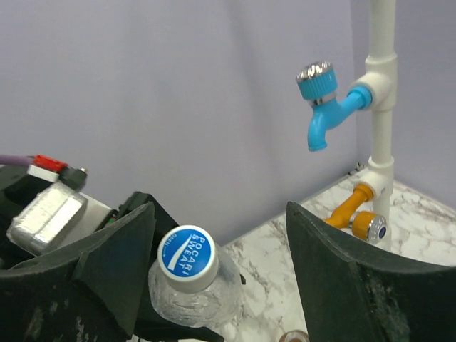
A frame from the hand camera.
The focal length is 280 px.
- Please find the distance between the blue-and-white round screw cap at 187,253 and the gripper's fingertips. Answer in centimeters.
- about 2.8 cm
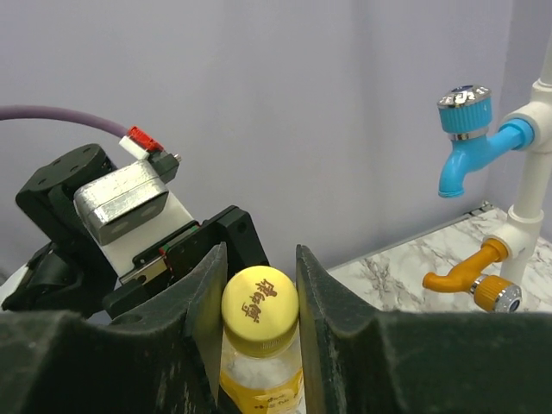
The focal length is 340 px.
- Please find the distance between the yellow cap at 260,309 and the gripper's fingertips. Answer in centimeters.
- about 3.5 cm
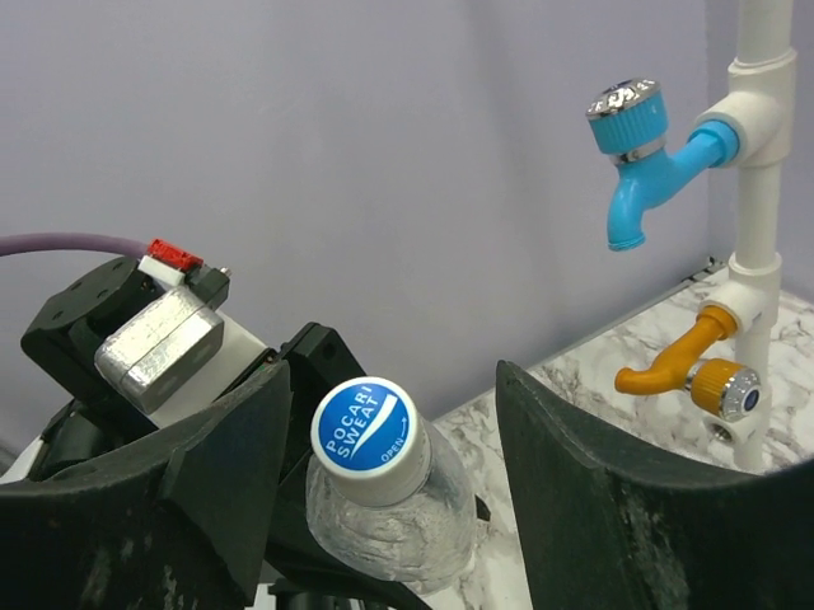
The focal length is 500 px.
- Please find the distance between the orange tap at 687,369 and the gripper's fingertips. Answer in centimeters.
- about 28.3 cm
